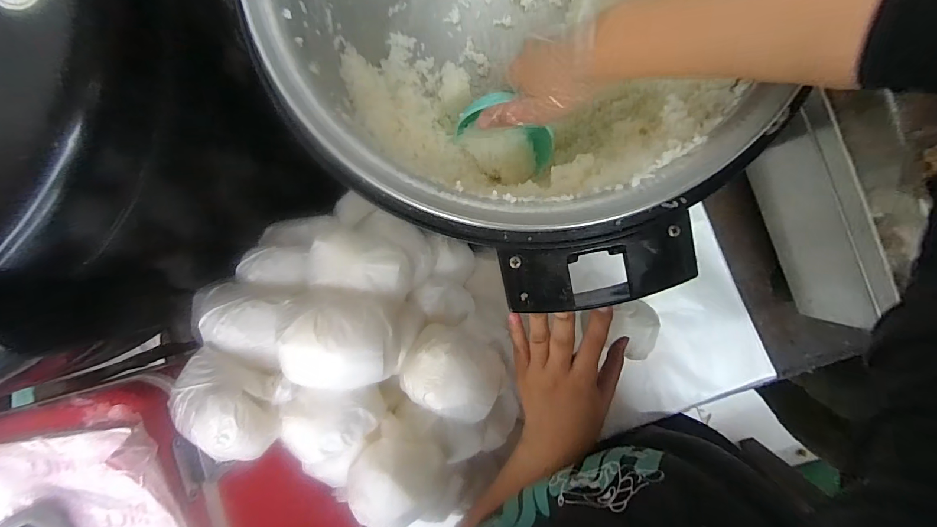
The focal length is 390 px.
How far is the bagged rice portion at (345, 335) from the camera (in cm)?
29.3
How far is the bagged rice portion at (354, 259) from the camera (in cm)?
32.2
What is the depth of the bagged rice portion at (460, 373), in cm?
33.9
